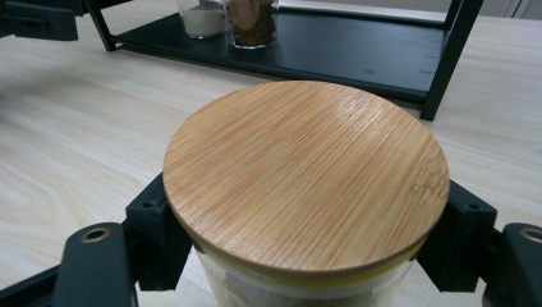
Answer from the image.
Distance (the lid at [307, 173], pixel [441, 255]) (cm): 4.4
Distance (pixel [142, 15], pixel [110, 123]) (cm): 35.5
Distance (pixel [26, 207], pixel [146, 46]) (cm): 23.5
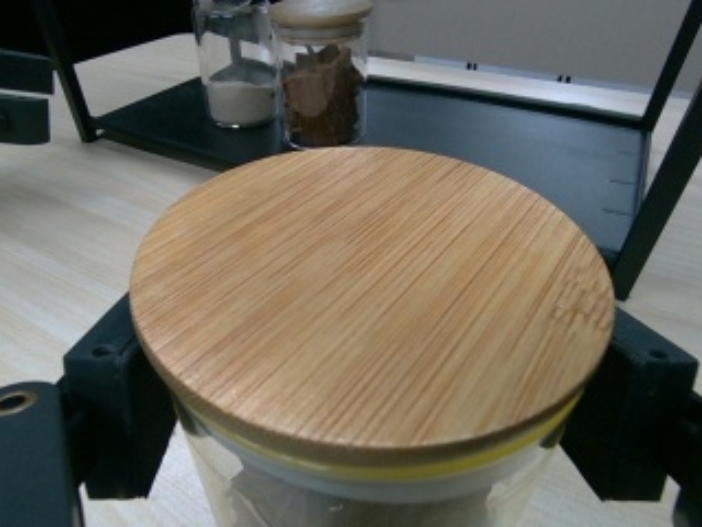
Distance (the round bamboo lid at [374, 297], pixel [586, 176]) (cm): 29.7
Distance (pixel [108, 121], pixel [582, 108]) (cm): 37.8
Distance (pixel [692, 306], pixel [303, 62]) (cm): 25.1
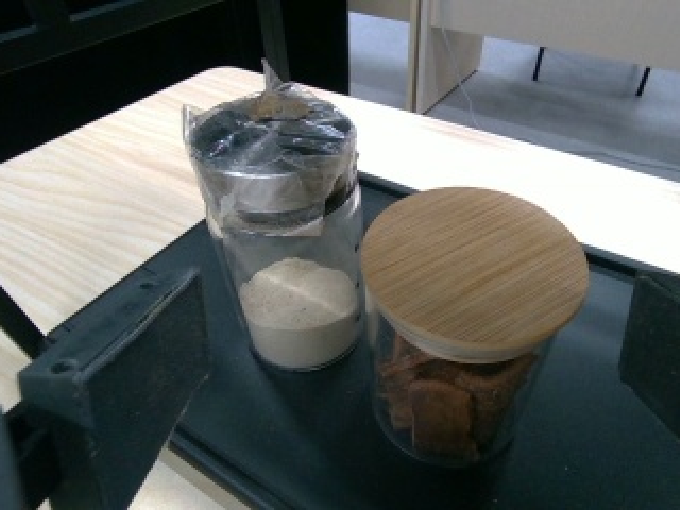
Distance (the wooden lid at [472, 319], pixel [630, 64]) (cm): 249.2
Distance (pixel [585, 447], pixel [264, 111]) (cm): 17.9
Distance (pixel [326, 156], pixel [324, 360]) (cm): 10.5
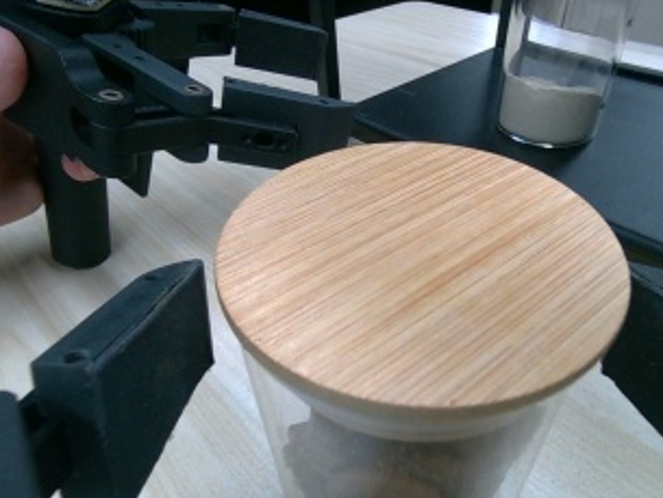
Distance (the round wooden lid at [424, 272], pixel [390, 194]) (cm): 2.2
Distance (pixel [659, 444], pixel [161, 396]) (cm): 14.3
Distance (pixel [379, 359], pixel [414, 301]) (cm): 1.2
